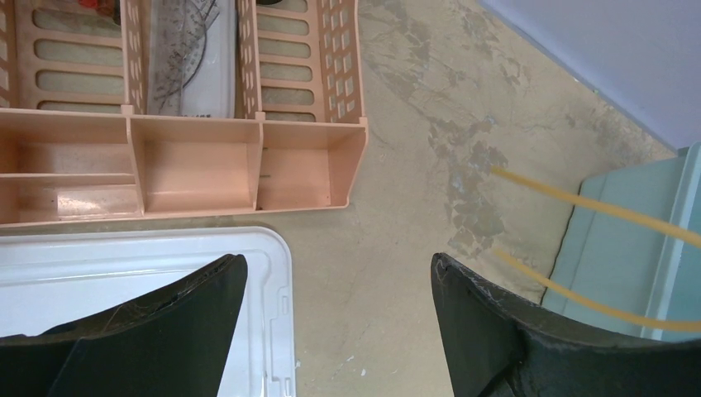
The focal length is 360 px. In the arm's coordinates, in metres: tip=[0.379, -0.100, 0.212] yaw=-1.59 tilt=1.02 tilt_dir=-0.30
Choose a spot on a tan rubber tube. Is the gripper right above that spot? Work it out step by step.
Tan rubber tube: at (617, 211)
Spot straight below the gripper: (258, 252)
Error right in the picture ≈ 0.422 m
Error up in the picture ≈ 0.051 m
Picture right, in the arm's axes = (cos(yaw), sin(yaw)) = (cos(-1.59), sin(-1.59)) = (-0.019, -1.000)
Picture up, in the arm's axes = (-sin(yaw), cos(yaw)) = (1.000, -0.019)
Move = error right × picture right + error up × picture up = 0.422 × (-0.019, -1.000) + 0.051 × (1.000, -0.019) = (0.043, -0.423) m
New position = tip + move = (0.379, -0.100) + (0.043, -0.423) = (0.422, -0.523) m
Distance to move = √(0.043² + (-0.423)²) = 0.425 m
Lined up (within 0.02 m)? 0.425 ≥ 0.02, so no
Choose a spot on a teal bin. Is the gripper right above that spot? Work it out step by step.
Teal bin: at (624, 265)
Spot straight below the gripper: (258, 252)
Error right in the picture ≈ 0.390 m
Error up in the picture ≈ -0.014 m
Picture right, in the arm's axes = (cos(yaw), sin(yaw)) = (cos(-1.59), sin(-1.59)) = (-0.019, -1.000)
Picture up, in the arm's axes = (-sin(yaw), cos(yaw)) = (1.000, -0.019)
Move = error right × picture right + error up × picture up = 0.390 × (-0.019, -1.000) + (-0.014) × (1.000, -0.019) = (-0.021, -0.390) m
New position = tip + move = (0.379, -0.100) + (-0.021, -0.390) = (0.358, -0.490) m
Distance to move = √((-0.021)² + (-0.390)²) = 0.391 m
Lined up (within 0.02 m)? 0.391 ≥ 0.02, so no
